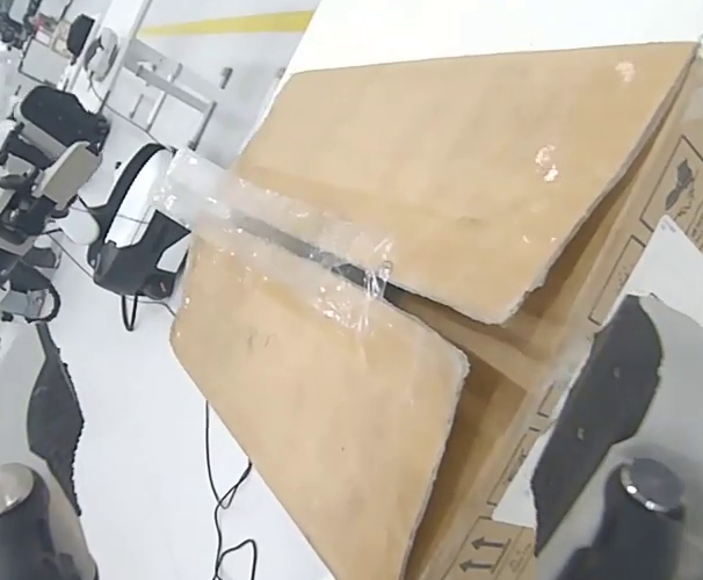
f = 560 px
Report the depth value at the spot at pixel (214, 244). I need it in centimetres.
41.4
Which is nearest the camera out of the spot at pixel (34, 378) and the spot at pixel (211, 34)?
spot at pixel (34, 378)
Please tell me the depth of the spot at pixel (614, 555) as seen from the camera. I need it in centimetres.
6.9
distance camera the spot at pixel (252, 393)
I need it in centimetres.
32.4
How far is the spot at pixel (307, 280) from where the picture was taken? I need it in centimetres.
31.1
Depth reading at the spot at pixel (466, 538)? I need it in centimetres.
20.2
